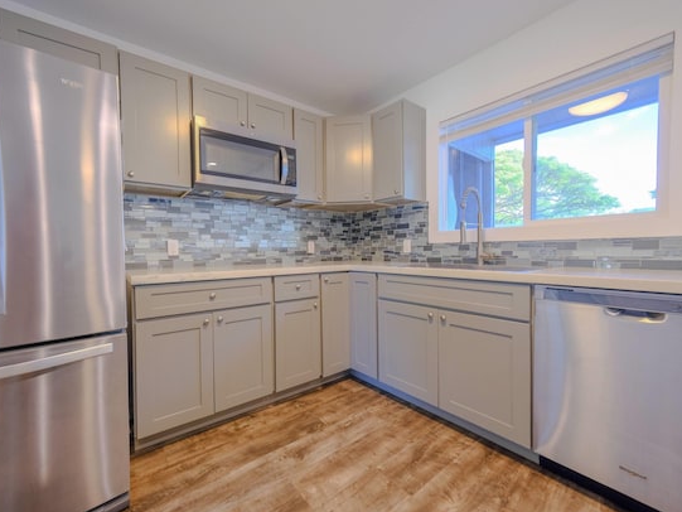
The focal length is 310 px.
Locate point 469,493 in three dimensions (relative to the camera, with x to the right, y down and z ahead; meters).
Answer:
(0.54, 1.00, 1.34)

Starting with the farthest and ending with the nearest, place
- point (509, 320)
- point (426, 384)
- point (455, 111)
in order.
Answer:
point (455, 111)
point (426, 384)
point (509, 320)

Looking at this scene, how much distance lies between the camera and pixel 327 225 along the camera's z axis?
124 inches

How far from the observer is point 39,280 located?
1015 millimetres

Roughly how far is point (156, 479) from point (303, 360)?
1028 millimetres

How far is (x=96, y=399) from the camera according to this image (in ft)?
3.70

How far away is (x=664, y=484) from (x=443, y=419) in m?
0.94

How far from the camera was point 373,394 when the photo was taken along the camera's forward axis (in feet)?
7.41

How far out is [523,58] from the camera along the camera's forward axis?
207 centimetres

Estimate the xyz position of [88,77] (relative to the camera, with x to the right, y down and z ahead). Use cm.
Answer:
(-93, -66, 111)

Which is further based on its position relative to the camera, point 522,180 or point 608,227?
point 522,180

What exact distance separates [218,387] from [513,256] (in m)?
2.04

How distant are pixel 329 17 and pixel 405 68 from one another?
80cm

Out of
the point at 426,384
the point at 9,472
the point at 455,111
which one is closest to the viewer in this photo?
the point at 9,472

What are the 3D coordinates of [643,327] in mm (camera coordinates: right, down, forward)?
(1092, 259, 1190)

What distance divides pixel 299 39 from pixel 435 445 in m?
2.55

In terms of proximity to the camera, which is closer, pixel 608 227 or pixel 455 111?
pixel 608 227

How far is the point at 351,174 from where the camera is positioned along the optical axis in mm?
2718

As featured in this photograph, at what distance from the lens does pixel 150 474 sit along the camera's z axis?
141cm

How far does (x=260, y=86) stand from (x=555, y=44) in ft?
6.77

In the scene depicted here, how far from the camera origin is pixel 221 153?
79.8 inches

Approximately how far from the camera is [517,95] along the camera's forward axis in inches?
83.7

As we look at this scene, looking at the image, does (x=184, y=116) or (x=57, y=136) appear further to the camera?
(x=184, y=116)
